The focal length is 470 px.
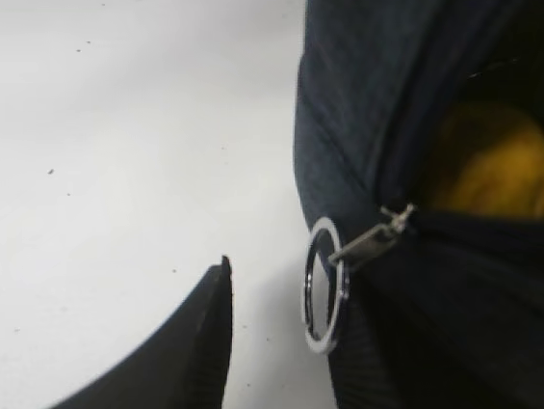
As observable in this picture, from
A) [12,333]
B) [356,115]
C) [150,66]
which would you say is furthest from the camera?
[150,66]

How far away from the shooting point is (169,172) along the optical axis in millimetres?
197

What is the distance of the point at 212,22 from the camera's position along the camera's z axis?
23.7 centimetres

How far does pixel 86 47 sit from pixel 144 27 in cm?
3.0

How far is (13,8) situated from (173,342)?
0.235 meters

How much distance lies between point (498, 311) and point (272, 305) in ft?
0.328

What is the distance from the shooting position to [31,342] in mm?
168

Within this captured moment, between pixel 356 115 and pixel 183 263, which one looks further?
pixel 183 263

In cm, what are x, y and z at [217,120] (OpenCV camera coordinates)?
(-2.4, -3.7, 20.9)

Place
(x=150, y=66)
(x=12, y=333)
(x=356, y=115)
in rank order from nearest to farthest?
(x=356, y=115) < (x=12, y=333) < (x=150, y=66)

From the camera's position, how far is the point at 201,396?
0.084 metres

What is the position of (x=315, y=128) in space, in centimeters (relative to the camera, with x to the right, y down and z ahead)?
(0.9, -1.6, 10.1)

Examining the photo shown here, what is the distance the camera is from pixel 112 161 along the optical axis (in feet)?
0.659

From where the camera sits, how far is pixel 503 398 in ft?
0.220

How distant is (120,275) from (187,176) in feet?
0.154

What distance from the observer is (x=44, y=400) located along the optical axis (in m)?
0.159

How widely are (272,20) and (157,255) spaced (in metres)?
0.131

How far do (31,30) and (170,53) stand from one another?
0.073 m

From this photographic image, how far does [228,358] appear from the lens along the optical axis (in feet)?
0.373

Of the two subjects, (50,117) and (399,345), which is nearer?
(399,345)

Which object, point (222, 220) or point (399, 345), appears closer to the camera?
point (399, 345)

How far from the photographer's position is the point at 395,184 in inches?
2.97

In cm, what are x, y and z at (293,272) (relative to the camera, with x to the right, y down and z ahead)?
(0.8, 2.5, 17.5)
